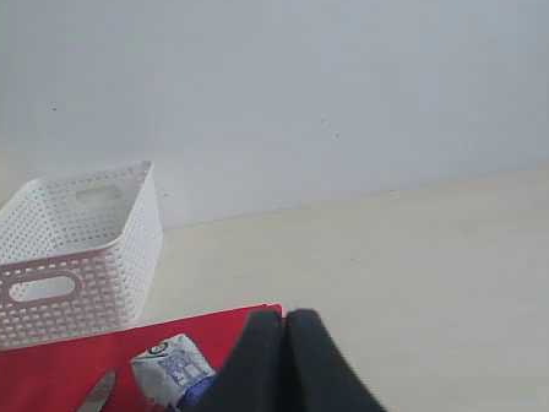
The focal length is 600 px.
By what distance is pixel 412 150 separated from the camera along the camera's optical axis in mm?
693

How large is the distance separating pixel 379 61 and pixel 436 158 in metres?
0.14

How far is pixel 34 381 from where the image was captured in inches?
18.81

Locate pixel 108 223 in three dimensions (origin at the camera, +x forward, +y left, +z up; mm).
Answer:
(703, 192, -20)

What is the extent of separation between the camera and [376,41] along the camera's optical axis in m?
0.64

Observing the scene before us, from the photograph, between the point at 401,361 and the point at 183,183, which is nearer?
the point at 401,361

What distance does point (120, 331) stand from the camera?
502 mm

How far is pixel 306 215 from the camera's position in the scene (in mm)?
687

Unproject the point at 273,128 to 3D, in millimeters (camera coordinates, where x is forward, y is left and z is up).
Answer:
(674, 1, 87)

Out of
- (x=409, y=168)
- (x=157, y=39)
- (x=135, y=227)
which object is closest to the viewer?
(x=135, y=227)

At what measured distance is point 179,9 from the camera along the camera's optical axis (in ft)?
2.02

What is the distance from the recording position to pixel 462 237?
591mm

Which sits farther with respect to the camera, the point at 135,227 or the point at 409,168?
the point at 409,168

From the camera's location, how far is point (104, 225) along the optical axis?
2.308 ft

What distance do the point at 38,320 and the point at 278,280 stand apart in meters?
0.21

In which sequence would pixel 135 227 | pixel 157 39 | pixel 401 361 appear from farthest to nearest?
pixel 157 39
pixel 135 227
pixel 401 361

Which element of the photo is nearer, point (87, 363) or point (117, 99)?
point (87, 363)

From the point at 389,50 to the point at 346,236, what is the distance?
0.666 ft

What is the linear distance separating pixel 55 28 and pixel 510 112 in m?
0.50

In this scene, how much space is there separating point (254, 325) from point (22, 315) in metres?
0.47

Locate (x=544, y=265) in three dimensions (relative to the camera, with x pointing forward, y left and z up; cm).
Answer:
(52.8, -23.4, -5.1)

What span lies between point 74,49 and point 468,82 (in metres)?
0.42

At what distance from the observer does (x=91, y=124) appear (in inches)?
26.23
